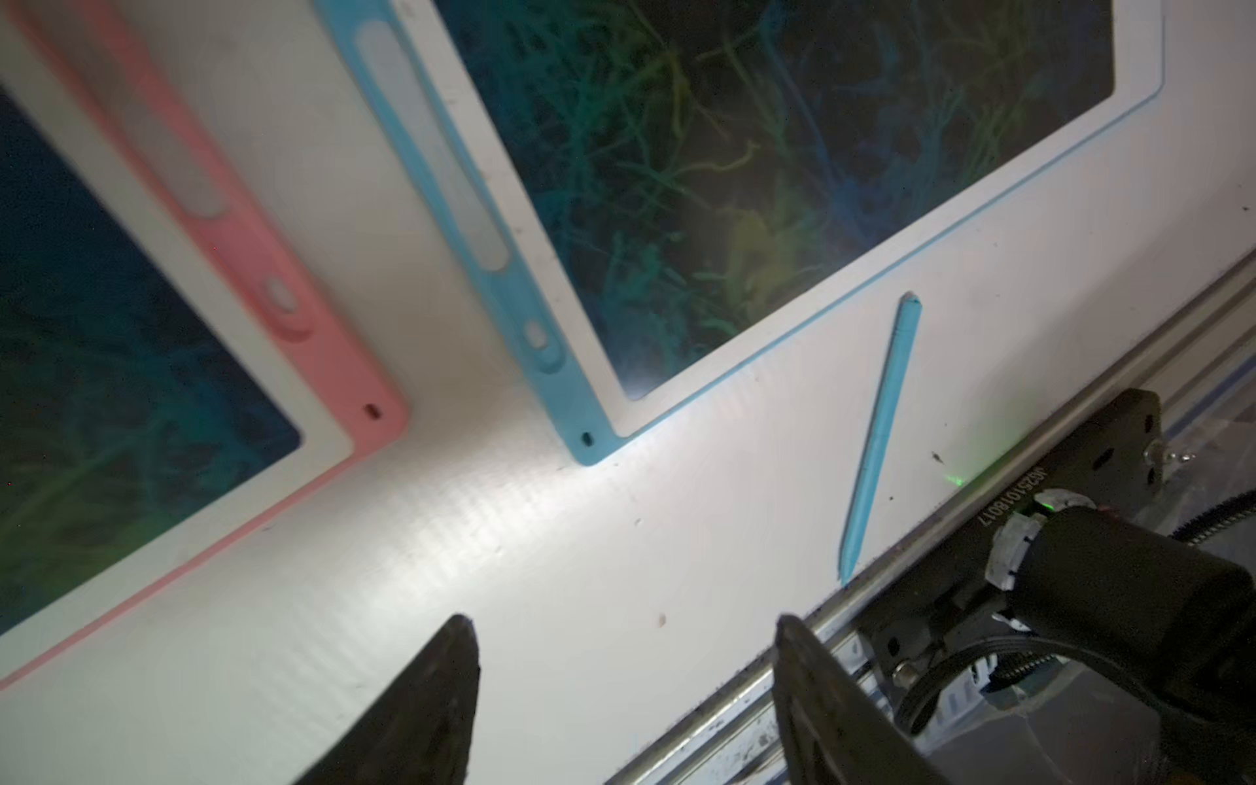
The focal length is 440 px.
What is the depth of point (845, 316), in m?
0.164
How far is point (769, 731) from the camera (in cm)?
20.5
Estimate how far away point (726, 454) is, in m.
0.163
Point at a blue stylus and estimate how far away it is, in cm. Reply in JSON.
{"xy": [909, 306], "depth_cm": 17.1}
